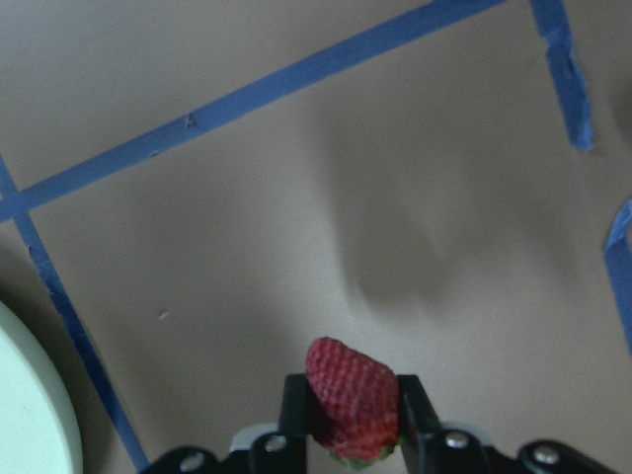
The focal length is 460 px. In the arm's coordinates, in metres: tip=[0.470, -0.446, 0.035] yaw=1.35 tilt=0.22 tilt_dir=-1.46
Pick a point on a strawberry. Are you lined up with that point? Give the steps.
Strawberry: pixel (354, 387)
Spot straight below the gripper: (352, 403)
Error right in the picture ≈ 0.004 m
Error up in the picture ≈ 0.016 m
Picture right, in the arm's axes = (cos(yaw), sin(yaw)) = (cos(1.35), sin(1.35)) = (0.219, 0.976)
Picture up, in the arm's axes = (-sin(yaw), cos(yaw)) = (-0.976, 0.219)
Move = error right · picture right + error up · picture up = 0.004 · (0.219, 0.976) + 0.016 · (-0.976, 0.219) = (-0.015, 0.007) m
Goal = tip + move = (0.470, -0.446) + (-0.015, 0.007) = (0.455, -0.439) m
Distance to move = √((-0.015)² + 0.007²) = 0.017 m
Lined up (within 0.02 m)? 0.017 < 0.02, so yes
